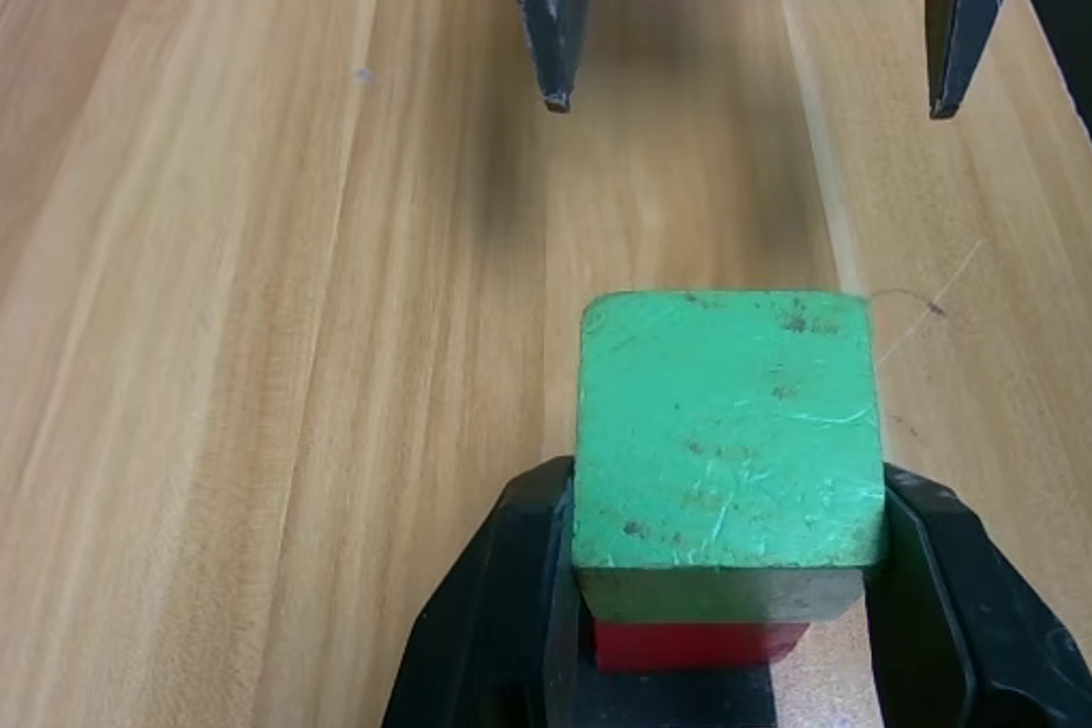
Q: I'm curious how wide the green block at (731, 476) is.
a) 0.039 meters b) 0.025 meters
A: a
Q: Do you think the red block at (626, 647) or the green block at (731, 476) is closer to the camera?
a) the green block b) the red block
A: a
Q: How far do you reckon the red block at (626, 647) is from the green block at (731, 476)?
a) 0.191 meters b) 0.083 meters c) 0.126 meters d) 0.055 meters
A: d
